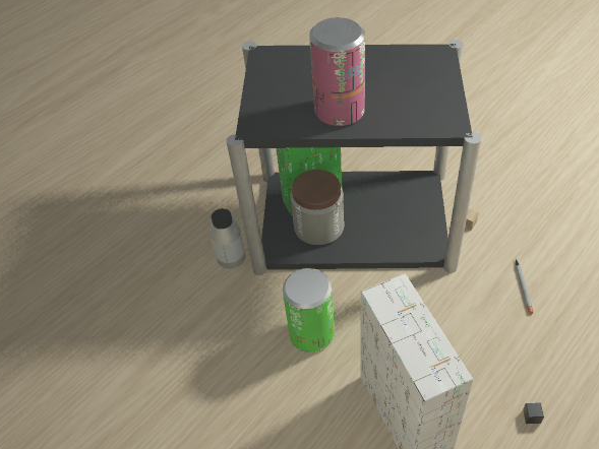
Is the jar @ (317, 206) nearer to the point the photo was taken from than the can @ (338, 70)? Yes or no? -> no
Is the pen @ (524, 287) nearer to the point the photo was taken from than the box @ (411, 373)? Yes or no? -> no
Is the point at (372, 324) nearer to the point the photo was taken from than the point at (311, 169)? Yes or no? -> yes
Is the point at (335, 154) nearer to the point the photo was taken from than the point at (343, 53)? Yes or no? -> no
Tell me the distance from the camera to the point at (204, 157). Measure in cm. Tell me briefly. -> Around 124.1 centimeters.
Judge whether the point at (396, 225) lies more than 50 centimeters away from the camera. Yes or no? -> yes
